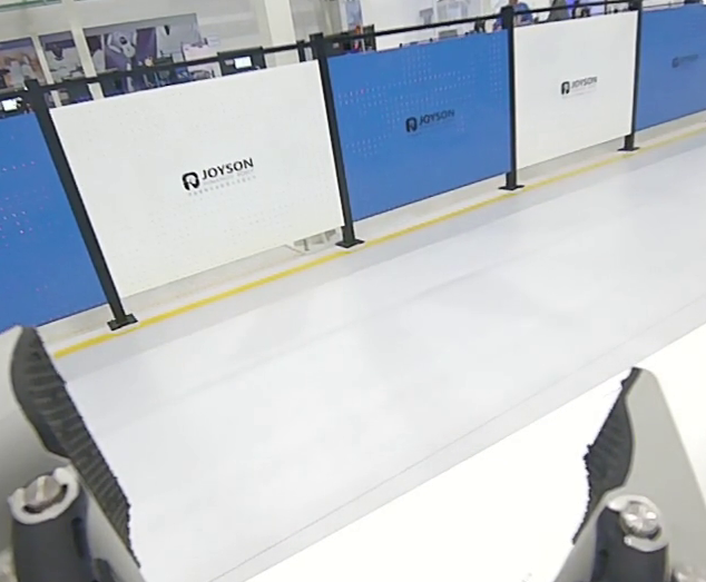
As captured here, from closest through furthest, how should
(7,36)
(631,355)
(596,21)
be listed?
(631,355)
(596,21)
(7,36)

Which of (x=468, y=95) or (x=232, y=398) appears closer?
(x=232, y=398)

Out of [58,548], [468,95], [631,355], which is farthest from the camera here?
[468,95]

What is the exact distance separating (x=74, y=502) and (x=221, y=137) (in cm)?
292.6

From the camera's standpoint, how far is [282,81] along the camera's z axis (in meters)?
2.890

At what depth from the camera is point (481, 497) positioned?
473mm

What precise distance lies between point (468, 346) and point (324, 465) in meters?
0.783

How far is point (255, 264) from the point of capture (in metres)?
3.285

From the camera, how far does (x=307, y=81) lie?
2.962 metres

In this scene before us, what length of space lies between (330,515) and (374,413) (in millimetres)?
446

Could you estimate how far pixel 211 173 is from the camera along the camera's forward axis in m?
2.836

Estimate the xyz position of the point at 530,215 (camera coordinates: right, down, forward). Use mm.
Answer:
(1087, -459, 3346)

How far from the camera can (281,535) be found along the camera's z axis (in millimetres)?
1316

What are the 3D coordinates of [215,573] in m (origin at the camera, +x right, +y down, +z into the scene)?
(-0.338, 0.693, 1.231)

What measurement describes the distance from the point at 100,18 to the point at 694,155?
593.6cm

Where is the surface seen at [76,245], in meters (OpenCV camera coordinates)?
(-1.328, -0.221, 2.547)

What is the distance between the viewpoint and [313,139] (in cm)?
306.8

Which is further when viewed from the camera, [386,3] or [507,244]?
[386,3]

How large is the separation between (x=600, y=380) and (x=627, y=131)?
3279 millimetres

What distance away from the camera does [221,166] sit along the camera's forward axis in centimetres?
285.1

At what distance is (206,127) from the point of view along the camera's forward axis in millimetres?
2757

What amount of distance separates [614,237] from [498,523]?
2726mm
